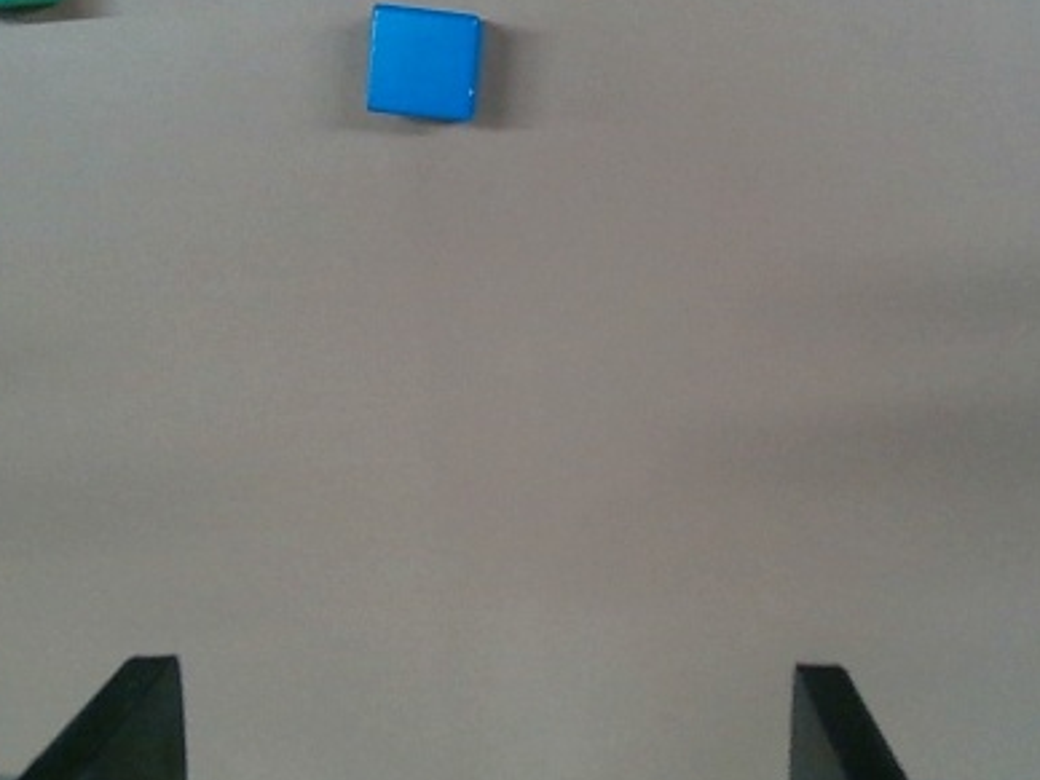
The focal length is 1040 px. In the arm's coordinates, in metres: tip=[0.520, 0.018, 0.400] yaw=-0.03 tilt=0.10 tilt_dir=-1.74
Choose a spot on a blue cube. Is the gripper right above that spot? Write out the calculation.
Blue cube: at (424, 62)
Where the gripper would land: (549, 263)
Offset right in the picture ≈ -0.056 m
Offset up in the picture ≈ 0.103 m
Picture right, in the arm's axes = (cos(yaw), sin(yaw)) = (cos(-0.03), sin(-0.03)) = (1.000, -0.030)
Picture up, in the arm's axes = (-sin(yaw), cos(yaw)) = (0.030, 1.000)
Move = offset right · picture right + offset up · picture up = -0.056 · (1.000, -0.030) + 0.103 · (0.030, 1.000) = (-0.053, 0.105) m
Goal = tip + move = (0.520, 0.018) + (-0.053, 0.105) = (0.467, 0.123) m
Distance to move = √((-0.053)² + 0.105²) = 0.118 m
Lined up (within 0.02 m)? 0.118 ≥ 0.02, so no
